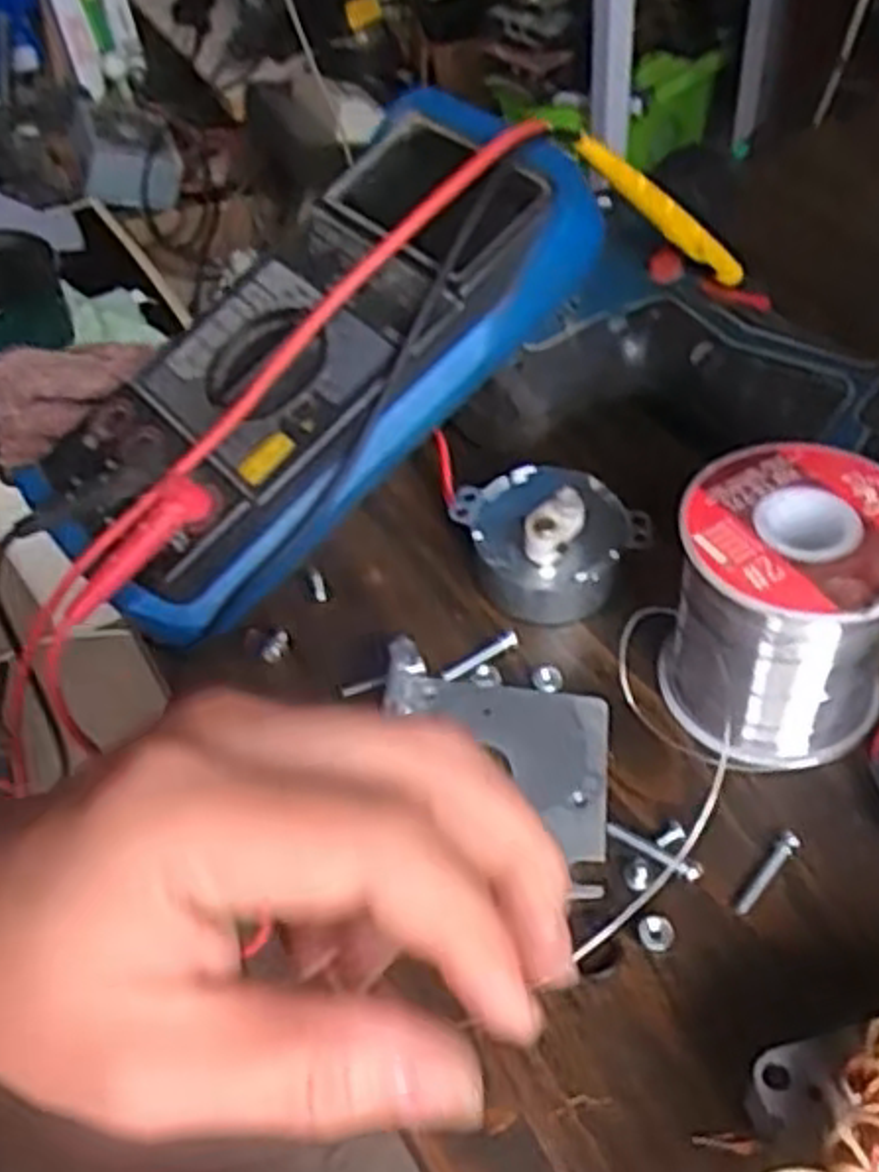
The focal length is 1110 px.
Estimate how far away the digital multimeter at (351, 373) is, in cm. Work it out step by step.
Opposite edges: (116, 612), (576, 159)
Actual size ~ 20.4 cm
Size in the image = sqrt((576 - 116)**2 + (612 - 159)**2) = 646 px
Distance = focal length * actual size / size in the image = 1110 * 20.4 / 646 = 35.1 cm
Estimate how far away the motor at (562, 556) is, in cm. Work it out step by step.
Opposite edges: (454, 523), (651, 524)
Actual size ~ 6.3 cm
Size in the image = sqrt((651 - 454)**2 + (524 - 523)**2) = 197 px
Distance = focal length * actual size / size in the image = 1110 * 6.3 / 197 = 35.5 cm
